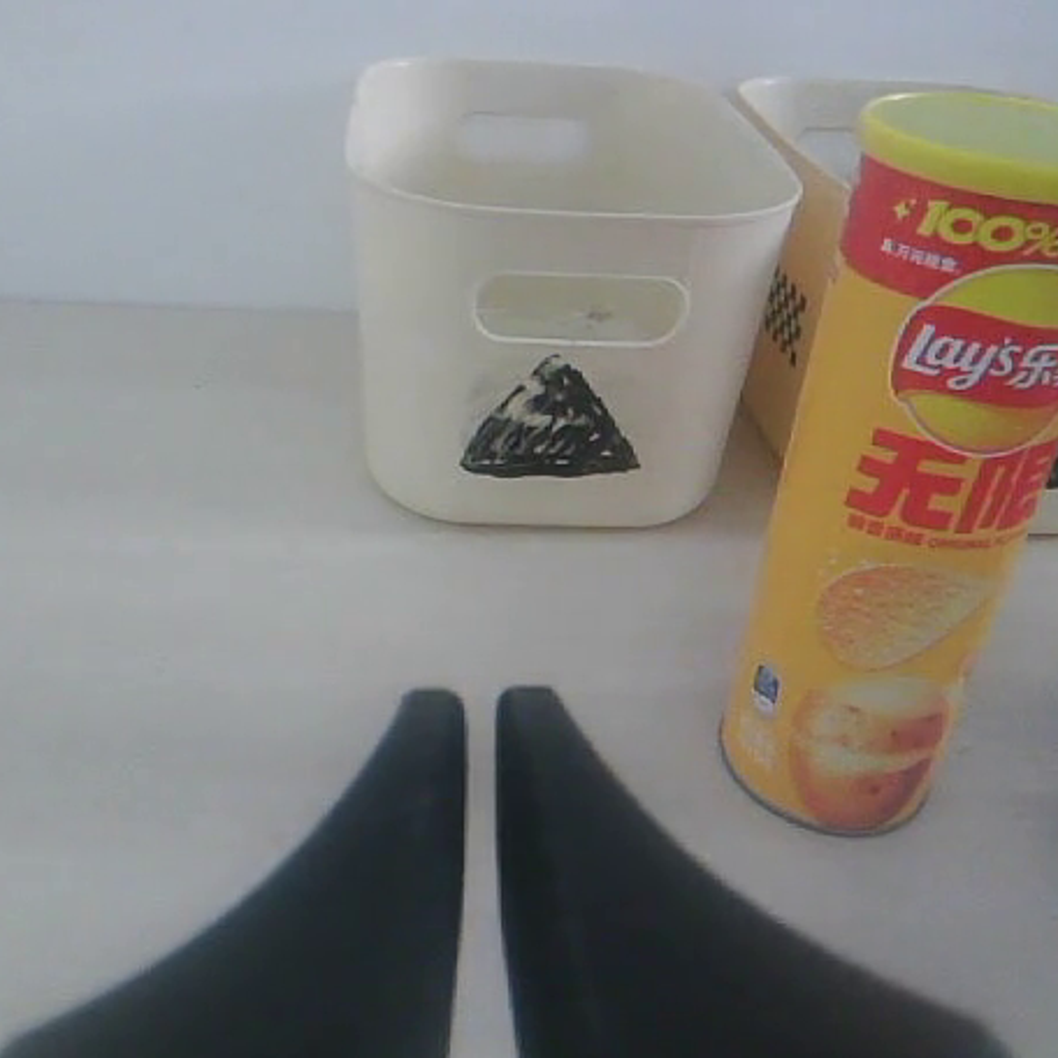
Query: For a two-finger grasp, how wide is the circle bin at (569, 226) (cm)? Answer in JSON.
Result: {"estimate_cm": 15.0}
